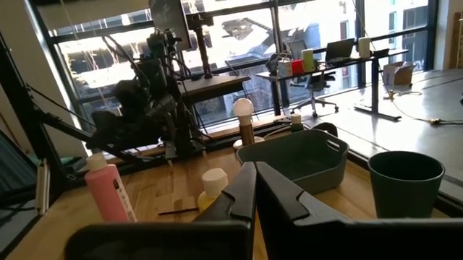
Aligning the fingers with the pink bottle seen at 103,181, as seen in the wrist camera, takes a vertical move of 0.16 m down.
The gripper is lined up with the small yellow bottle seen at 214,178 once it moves 0.03 m to the left and 0.08 m down.
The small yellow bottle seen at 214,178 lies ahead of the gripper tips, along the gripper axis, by 0.12 m.
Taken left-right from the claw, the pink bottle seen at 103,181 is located 0.23 m to the left.
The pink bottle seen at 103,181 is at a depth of 0.38 m.
